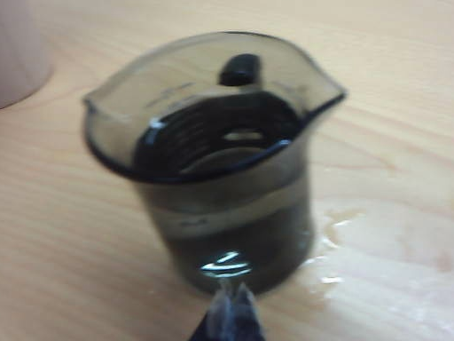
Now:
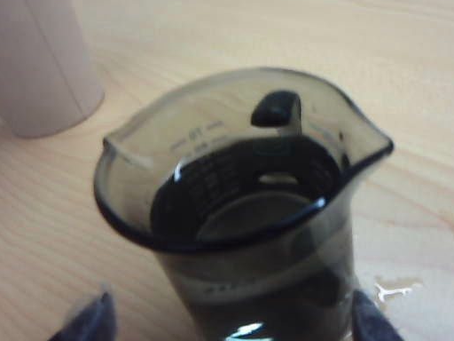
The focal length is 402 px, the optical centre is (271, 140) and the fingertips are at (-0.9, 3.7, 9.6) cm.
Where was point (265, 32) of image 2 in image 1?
[215, 1]
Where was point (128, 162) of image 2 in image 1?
[108, 119]
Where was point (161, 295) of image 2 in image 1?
[136, 244]
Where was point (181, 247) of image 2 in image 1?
[167, 179]
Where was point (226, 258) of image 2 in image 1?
[207, 188]
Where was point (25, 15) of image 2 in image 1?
out of view
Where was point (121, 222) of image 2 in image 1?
[112, 164]
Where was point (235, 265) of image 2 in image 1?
[214, 195]
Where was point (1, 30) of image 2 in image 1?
out of view
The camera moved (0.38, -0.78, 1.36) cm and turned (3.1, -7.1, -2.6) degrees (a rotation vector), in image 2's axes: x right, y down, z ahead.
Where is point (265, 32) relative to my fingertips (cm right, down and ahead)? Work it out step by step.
In image 1: (215, 1)
Lens distortion: small
With the camera's turn undone = (215, 1) rotated by (-3.1, 7.1, 2.6) degrees = (271, 25)
Parallax in y = 25 - 32 = -7 px, too small to triangulate
Depth: about 27.1 cm
Right of the camera = (x - centre x) * depth / focal length = (265 - 271) * 27.1 / 402 = -0.4 cm
Down from the camera = (y - centre y) * depth / focal length = (32 - 140) * 27.1 / 402 = -7.3 cm
Offset = (right, down, depth) - fingertips = (-0.4, -7.3, 27.1) - (-0.9, 3.7, 9.6) = (0.5, -11.0, 17.5) cm
Between the fingers? no
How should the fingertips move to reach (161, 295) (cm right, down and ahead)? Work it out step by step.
In image 1: (136, 244)
Lens distortion: small
With the camera's turn undone = (136, 244) rotated by (-3.1, 7.1, 2.6) degrees = (183, 259)
Parallax in y = 259 - 295 = -36 px
Pixels from centre = 259 - 140 = 119 px
Depth = (focal length * move down - pixels from centre * move ahead) / parallax = (402 * (-0.78) - 119 * 1.36) / (-36) = (-313.56 - 161.84) / (-36) = -475.4 / (-36) = 13.2 cm
Right of the camera = (x - centre x) * depth / focal length = (161 - 271) * 13.2 / 402 = -3.6 cm
Down from the camera = (y - centre y) * depth / focal length = (295 - 140) * 13.2 / 402 = 5.1 cm
Offset = (right, down, depth) - fingertips = (-3.6, 5.1, 13.2) - (-0.9, 3.7, 9.6) = (-2.7, 1.4, 3.6) cm
Between the fingers? no
